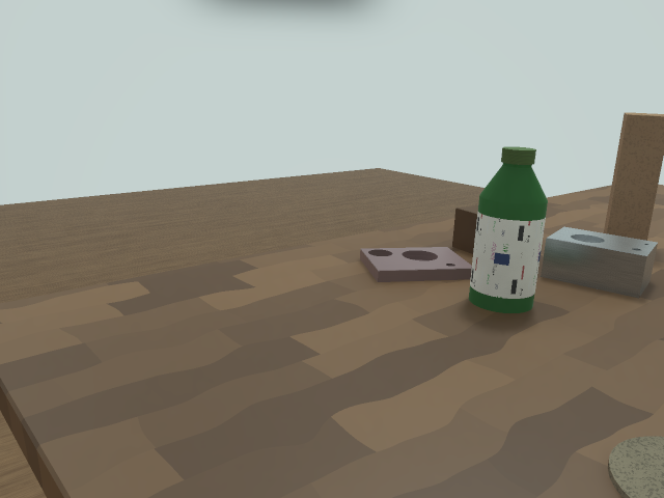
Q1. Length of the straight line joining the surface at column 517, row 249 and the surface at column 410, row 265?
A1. 13.8 centimetres.

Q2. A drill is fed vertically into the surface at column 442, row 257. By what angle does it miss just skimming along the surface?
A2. 88°.

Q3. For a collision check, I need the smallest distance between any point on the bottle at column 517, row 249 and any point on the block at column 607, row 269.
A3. 7.6 centimetres.

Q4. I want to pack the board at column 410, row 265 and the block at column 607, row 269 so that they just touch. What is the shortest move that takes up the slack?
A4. 8.1 centimetres.

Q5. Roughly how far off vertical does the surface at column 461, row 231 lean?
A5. 0°.

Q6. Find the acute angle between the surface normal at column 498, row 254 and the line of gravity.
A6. 90°.

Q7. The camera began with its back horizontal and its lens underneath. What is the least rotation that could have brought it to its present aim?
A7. 74°.

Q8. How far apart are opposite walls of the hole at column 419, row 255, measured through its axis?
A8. 4.2 centimetres.

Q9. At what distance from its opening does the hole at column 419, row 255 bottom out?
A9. 1.1 centimetres.

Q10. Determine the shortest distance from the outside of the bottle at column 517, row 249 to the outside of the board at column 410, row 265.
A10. 3.5 centimetres.

